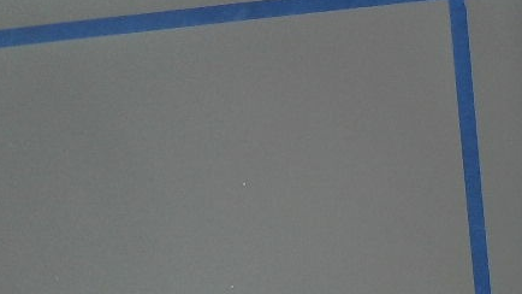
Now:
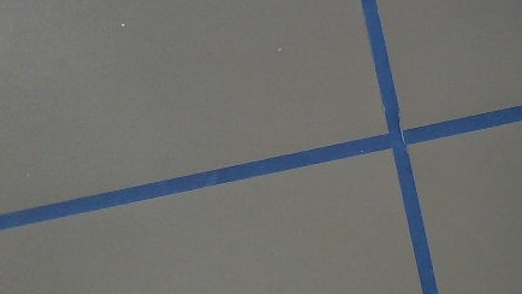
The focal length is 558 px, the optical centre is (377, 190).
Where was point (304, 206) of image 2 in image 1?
[343, 55]
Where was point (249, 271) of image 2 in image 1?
[276, 122]
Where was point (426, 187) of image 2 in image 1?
[481, 47]
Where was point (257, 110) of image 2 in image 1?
out of view
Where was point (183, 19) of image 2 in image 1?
out of view
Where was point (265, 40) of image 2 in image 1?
out of view
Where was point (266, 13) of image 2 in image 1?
out of view
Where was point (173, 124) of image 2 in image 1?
out of view
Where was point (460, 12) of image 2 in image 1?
out of view
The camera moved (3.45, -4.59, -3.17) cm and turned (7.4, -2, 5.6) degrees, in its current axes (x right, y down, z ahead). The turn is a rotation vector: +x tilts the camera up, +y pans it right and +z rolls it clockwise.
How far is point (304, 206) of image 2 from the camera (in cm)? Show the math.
In image 1: (343, 55)
Lens distortion: small
With the camera's turn undone = (343, 55) rotated by (-7.4, 2, -5.6) degrees = (354, 132)
Parallax in y = 132 - 206 = -74 px
Pixels from centre = 132 - 190 = -58 px
Depth = (focal length × move down - pixels from centre × move ahead) / parallax = (558 × (-4.59) - (-58) × (-3.17)) / (-74) = (-2561.22 - 183.86) / (-74) = -2745.08 / (-74) = 37.1 cm
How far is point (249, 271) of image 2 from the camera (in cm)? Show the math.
In image 1: (276, 122)
Lens distortion: small
With the camera's turn undone = (276, 122) rotated by (-7.4, 2, -5.6) degrees = (294, 204)
Parallax in y = 204 - 271 = -67 px
Pixels from centre = 204 - 190 = 14 px
Depth = (focal length × move down - pixels from centre × move ahead) / parallax = (558 × (-4.59) - 14 × (-3.17)) / (-67) = (-2561.22 - (-44.38)) / (-67) = -2516.84 / (-67) = 37.6 cm
